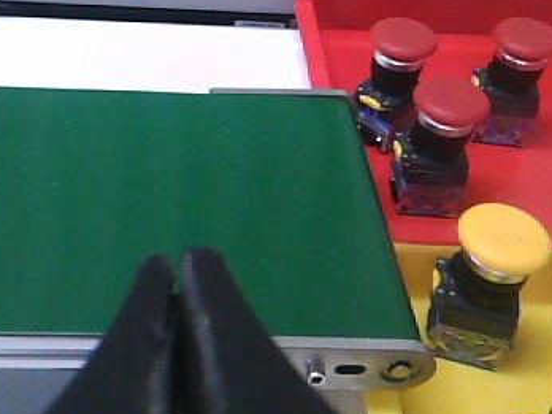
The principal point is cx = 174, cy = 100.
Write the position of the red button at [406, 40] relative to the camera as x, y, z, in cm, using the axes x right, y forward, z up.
[13.2, 44.6, 3.4]
